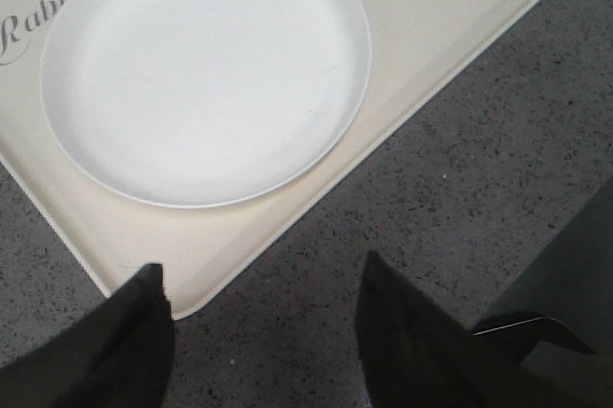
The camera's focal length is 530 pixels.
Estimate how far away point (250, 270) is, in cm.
26.8
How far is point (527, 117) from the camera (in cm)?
28.7
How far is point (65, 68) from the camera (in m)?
0.31
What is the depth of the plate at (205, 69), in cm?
29.6
